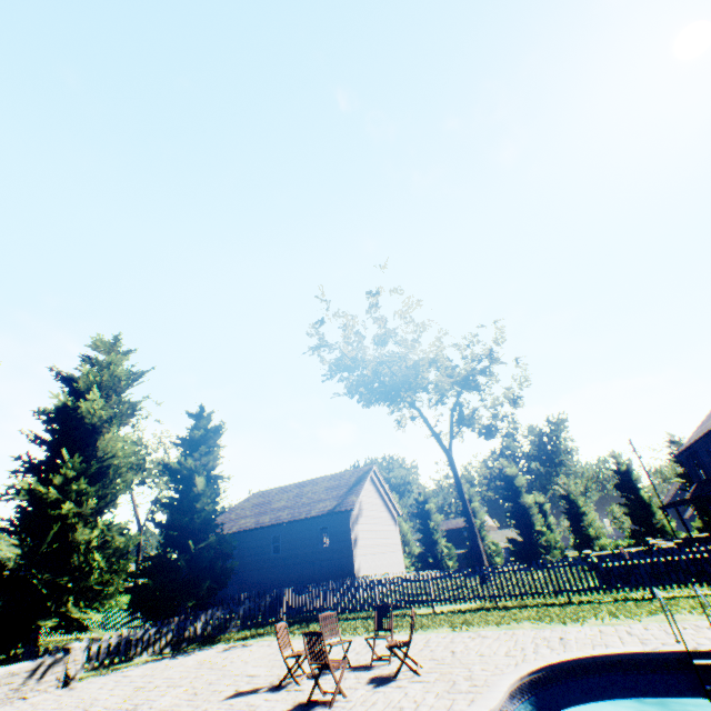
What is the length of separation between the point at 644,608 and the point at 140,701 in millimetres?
13721

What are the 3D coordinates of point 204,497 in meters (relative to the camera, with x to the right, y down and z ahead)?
(-8.63, 8.12, 20.39)

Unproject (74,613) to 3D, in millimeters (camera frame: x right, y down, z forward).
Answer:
(-9783, 9008, 12398)

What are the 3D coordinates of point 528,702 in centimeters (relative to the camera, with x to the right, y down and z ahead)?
(313, 630, 645)

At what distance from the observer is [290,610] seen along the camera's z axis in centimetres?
1808

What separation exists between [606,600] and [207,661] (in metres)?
13.8

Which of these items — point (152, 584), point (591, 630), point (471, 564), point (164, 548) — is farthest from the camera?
point (471, 564)

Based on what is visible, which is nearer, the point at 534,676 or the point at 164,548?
the point at 534,676

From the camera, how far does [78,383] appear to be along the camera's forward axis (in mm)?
17266

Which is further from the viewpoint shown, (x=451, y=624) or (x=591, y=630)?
(x=451, y=624)

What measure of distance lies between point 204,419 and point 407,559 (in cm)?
3375

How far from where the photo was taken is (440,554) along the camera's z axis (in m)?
42.8

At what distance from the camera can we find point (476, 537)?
953 inches

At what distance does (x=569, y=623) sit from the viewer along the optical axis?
1016 cm

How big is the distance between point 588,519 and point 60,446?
146 ft

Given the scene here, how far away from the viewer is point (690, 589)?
12.5 metres

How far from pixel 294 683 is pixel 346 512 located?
73.3 ft

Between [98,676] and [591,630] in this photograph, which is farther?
[98,676]

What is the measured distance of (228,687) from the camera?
328 inches

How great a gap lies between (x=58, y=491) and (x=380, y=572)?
25.3m

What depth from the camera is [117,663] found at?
1308cm

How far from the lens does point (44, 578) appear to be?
12172 millimetres

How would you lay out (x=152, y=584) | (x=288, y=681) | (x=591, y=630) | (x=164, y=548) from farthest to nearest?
(x=164, y=548)
(x=152, y=584)
(x=591, y=630)
(x=288, y=681)
